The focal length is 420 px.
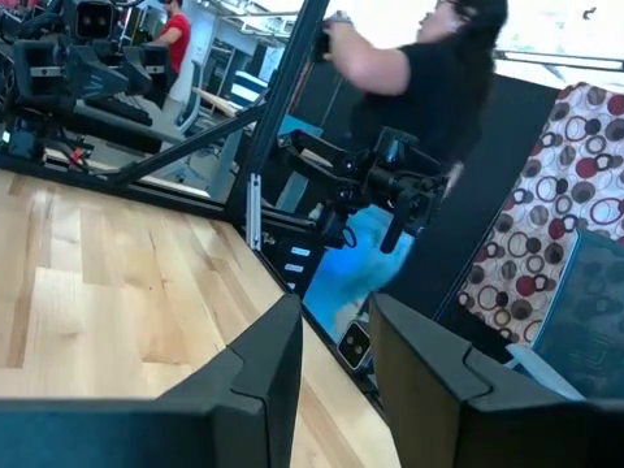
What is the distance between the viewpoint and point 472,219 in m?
2.574

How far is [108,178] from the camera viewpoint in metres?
0.709

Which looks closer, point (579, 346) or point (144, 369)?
point (144, 369)

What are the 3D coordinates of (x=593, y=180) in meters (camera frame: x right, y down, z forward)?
(1.373, -0.263, 2.090)

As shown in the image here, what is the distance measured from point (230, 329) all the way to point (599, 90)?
2.462m

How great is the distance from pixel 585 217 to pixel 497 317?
26.13 inches

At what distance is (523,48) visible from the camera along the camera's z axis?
4254 mm

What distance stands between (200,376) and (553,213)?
8.149ft

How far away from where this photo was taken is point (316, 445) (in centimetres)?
35.6

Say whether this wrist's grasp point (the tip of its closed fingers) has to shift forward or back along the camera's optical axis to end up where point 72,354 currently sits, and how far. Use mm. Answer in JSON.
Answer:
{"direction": "forward", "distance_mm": 221}

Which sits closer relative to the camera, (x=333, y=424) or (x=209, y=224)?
(x=333, y=424)

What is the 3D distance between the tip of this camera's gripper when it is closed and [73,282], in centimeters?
39.8

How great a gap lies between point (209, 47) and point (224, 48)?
0.450ft

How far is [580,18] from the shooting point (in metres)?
3.841

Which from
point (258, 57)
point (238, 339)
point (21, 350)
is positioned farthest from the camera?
point (258, 57)

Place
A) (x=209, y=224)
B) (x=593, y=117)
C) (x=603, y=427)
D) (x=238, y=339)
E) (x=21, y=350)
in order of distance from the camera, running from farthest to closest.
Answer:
1. (x=593, y=117)
2. (x=209, y=224)
3. (x=21, y=350)
4. (x=238, y=339)
5. (x=603, y=427)

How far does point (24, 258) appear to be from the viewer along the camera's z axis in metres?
0.423

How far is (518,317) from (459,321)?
0.343 metres

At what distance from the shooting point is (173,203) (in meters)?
0.774

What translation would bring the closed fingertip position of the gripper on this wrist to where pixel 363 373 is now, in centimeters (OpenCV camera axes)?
(5.1, 13.7, 36.5)

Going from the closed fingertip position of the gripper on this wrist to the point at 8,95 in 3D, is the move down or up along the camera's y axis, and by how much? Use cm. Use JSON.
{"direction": "up", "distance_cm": 22.2}

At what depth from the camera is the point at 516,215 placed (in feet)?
7.753

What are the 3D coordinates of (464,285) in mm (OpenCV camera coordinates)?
(893, 303, 2497)

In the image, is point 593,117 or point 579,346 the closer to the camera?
point 579,346

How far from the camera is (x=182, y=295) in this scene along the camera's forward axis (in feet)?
1.609

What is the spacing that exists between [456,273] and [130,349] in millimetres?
2434

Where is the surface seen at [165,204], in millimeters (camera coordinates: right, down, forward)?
(-269, -53, 765)
